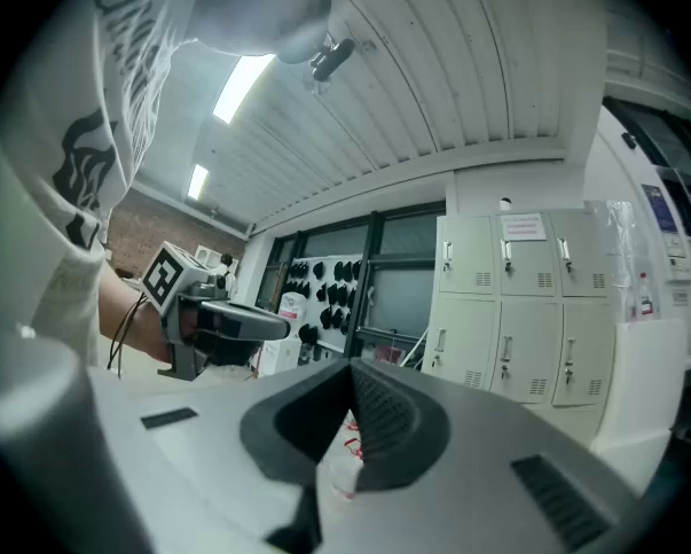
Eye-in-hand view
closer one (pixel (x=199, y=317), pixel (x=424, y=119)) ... pixel (x=199, y=317)
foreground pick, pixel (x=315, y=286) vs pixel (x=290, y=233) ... pixel (x=315, y=286)
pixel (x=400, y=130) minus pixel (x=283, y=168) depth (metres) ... -0.8
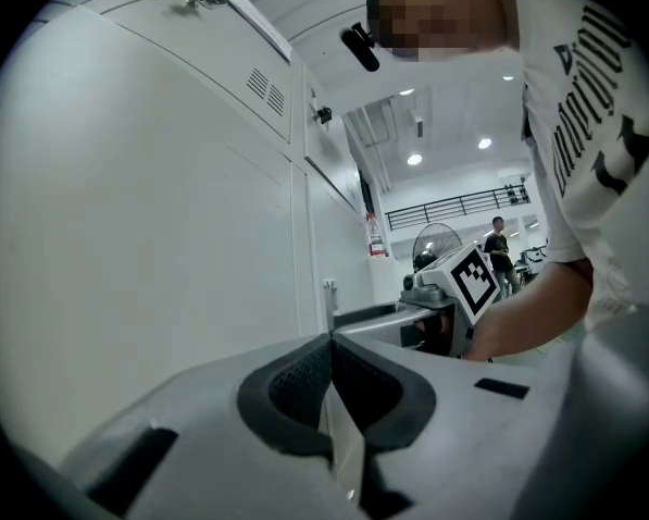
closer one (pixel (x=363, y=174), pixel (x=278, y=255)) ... pixel (x=278, y=255)
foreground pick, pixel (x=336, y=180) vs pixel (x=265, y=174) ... pixel (x=265, y=174)
